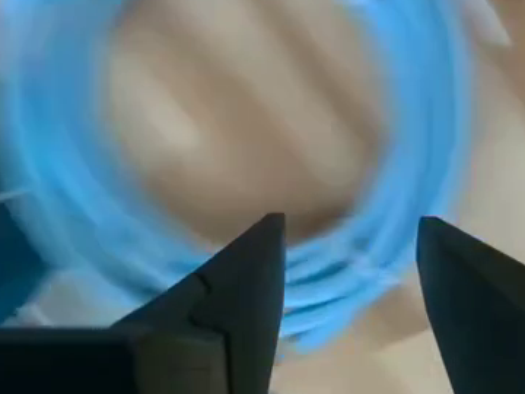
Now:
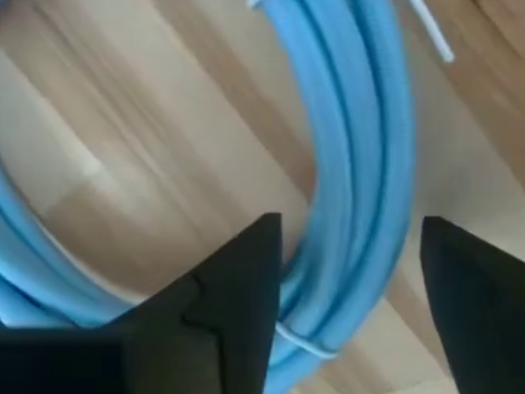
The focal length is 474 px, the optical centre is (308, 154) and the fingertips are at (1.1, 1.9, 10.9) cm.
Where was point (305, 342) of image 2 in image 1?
[379, 269]
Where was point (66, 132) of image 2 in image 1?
[175, 109]
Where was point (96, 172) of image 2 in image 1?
[198, 142]
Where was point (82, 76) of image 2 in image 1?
[192, 64]
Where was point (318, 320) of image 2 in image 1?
[390, 253]
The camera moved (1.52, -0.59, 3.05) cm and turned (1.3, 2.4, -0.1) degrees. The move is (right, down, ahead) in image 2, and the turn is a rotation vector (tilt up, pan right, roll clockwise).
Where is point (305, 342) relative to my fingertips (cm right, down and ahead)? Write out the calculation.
In image 1: (379, 269)
Lens distortion: small
Without the rotation = (379, 269) rotated by (-1.3, -2.4, 0.1) degrees = (359, 280)
Disparity in y = 280 - 342 = -62 px
Pixels from centre = 280 - 154 = 126 px
Depth = (focal length * move down - pixels from centre * move ahead) / disparity = (474 * (-0.59) - 126 * 3.05) / (-62) = (-279.66 - 384.3) / (-62) = -663.96 / (-62) = 10.7 cm
Right of the camera = (x - centre x) * depth / focal length = (305 - 308) * 10.7 / 474 = -0.1 cm
Down from the camera = (y - centre y) * depth / focal length = (342 - 154) * 10.7 / 474 = 4.2 cm
From the fingertips = (right, down, depth) - fingertips = (-0.1, 4.2, 10.7) - (1.1, 1.9, 10.9) = (-1.2, 2.3, -0.2) cm
Would closing now pinch that exact spot? no
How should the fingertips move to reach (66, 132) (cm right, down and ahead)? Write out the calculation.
In image 1: (175, 109)
Lens distortion: small
Without the rotation = (175, 109) rotated by (-1.3, -2.4, 0.1) degrees = (154, 119)
Disparity in x = 154 - 66 = 88 px
Pixels from centre = 154 - 308 = -154 px
Depth = (focal length * move right - pixels from centre * move ahead) / disparity = (474 * 1.52 - (-154) * 3.05) / 88 = (720.48 - (-469.7)) / 88 = 1190.18 / 88 = 13.5 cm
Right of the camera = (x - centre x) * depth / focal length = (66 - 308) * 13.5 / 474 = -6.9 cm
Down from the camera = (y - centre y) * depth / focal length = (132 - 154) * 13.5 / 474 = -0.6 cm
From the fingertips = (right, down, depth) - fingertips = (-6.9, -0.6, 13.5) - (1.1, 1.9, 10.9) = (-8.0, -2.5, 2.6) cm
Would closing now pinch that exact spot? no
